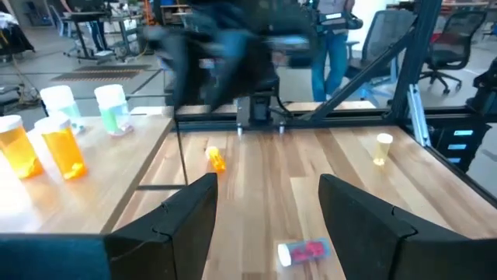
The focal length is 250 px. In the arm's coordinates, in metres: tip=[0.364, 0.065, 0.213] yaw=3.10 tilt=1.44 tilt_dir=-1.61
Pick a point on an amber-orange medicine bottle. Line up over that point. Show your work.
Amber-orange medicine bottle: pixel (52, 125)
Where the gripper would land: below the image
Offset right in the image ≈ -0.203 m
Offset up in the image ≈ 0.132 m
Image right, in the arm's axes = (cos(yaw), sin(yaw)) = (cos(3.10), sin(3.10)) = (-0.999, 0.042)
Image up, in the arm's axes = (-sin(yaw), cos(yaw)) = (-0.042, -0.999)
Move = offset right * image right + offset up * image up = -0.203 * (-0.999, 0.042) + 0.132 * (-0.042, -0.999) = (0.197, -0.140) m
Goal = tip + move = (0.364, 0.065) + (0.197, -0.140) = (0.561, -0.075) m
Distance to move = sqrt(0.197^2 + (-0.140)^2) = 0.242 m
Lined up already (within 0.02 m)? 0.242 >= 0.02, so no
